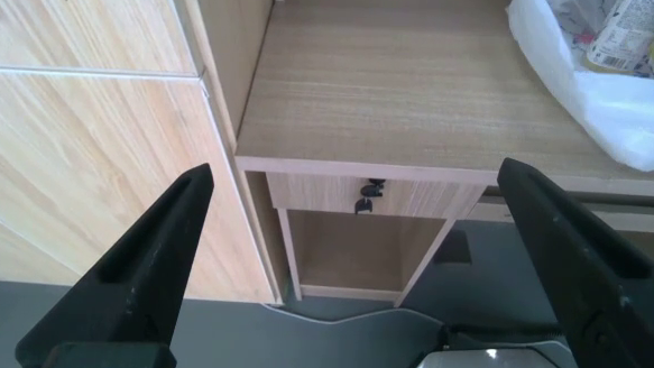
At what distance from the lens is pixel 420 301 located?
102.4cm

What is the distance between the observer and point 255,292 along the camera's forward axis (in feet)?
2.875

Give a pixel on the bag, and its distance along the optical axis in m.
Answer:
[600,104], 0.396 m

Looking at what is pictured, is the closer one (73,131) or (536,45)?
(73,131)

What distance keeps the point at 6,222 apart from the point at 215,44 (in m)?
0.593

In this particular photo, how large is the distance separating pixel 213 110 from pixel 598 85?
398 millimetres

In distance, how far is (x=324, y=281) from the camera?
925 mm

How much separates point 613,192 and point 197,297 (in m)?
0.910

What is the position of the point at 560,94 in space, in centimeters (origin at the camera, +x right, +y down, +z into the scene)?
(26.7, -10.2, 42.8)

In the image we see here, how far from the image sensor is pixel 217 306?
3.295 ft

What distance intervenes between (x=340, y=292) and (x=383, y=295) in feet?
0.364

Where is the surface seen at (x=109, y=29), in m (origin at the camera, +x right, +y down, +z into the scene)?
(-0.176, -0.125, 0.296)

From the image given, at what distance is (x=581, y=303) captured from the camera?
8.9 centimetres

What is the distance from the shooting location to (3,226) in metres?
0.660

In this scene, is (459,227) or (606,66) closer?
(606,66)

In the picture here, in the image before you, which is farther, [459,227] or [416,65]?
[459,227]

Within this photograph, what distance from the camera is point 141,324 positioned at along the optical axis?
8.1 centimetres

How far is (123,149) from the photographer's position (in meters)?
0.428
